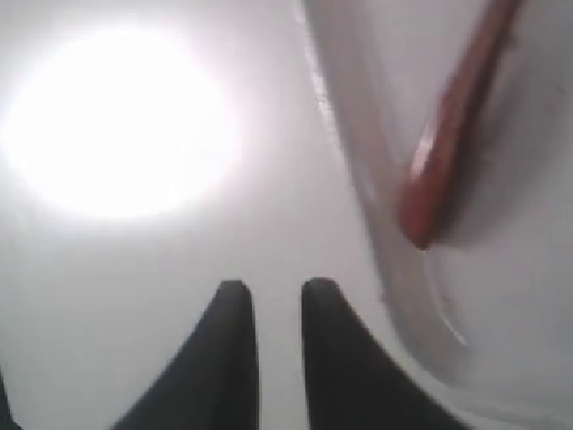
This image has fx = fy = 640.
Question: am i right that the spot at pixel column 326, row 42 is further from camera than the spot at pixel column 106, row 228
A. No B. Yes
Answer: A

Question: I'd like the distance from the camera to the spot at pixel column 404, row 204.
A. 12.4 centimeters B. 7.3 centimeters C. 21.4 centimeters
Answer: C

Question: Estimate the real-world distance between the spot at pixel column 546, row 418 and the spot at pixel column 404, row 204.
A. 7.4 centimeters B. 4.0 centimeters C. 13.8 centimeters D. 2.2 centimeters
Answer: A

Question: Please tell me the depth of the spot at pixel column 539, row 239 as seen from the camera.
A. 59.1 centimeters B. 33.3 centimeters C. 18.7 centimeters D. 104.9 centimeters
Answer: C

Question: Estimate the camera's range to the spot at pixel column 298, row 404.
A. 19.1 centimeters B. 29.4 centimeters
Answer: B

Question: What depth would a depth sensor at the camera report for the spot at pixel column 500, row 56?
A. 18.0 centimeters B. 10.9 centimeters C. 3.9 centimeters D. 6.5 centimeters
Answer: A

